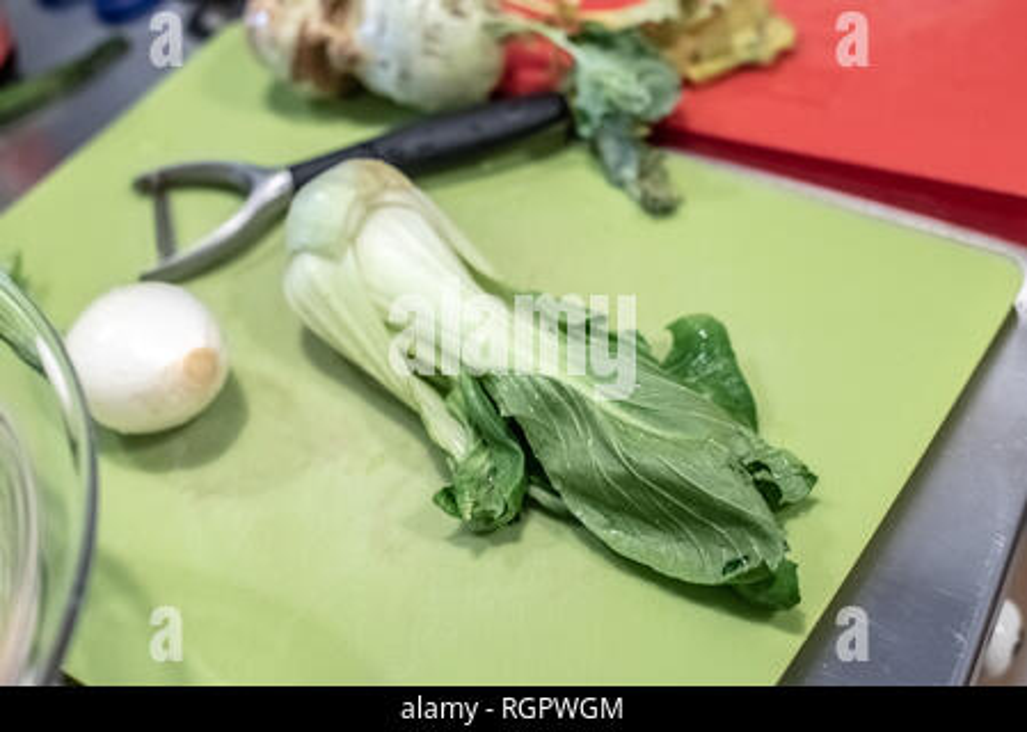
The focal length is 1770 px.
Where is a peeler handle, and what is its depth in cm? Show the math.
Location: (447, 136)
Edges: (293, 174), (566, 106)
Size in pixels = √((566 − 293)² + (174 − 106)²) = 281 px
Physical size ≈ 11.9 cm
Depth = focal length × physical size ÷ size in pixels = 1770 × 11.9 ÷ 281 = 75.0 cm
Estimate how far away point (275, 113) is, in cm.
80.8
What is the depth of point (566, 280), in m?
0.714
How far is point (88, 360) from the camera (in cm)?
65.3
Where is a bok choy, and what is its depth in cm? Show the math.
Location: (547, 390)
Edges: (291, 220), (794, 568)
Size in pixels = √((794 − 291)² + (568 − 220)²) = 612 px
Physical size ≈ 22.0 cm
Depth = focal length × physical size ÷ size in pixels = 1770 × 22.0 ÷ 612 = 63.6 cm
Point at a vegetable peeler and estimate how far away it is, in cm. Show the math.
Location: (293, 177)
Edges: (156, 232), (563, 104)
Size in pixels = √((563 − 156)² + (232 − 104)²) = 427 px
Physical size ≈ 17.9 cm
Depth = focal length × physical size ÷ size in pixels = 1770 × 17.9 ÷ 427 = 74.2 cm
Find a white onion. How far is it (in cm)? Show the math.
Location: (147, 357)
Edges: (67, 346), (227, 369)
Size in pixels = √((227 − 67)² + (369 − 346)²) = 162 px
Physical size ≈ 6.0 cm
Depth = focal length × physical size ÷ size in pixels = 1770 × 6.0 ÷ 162 = 65.6 cm
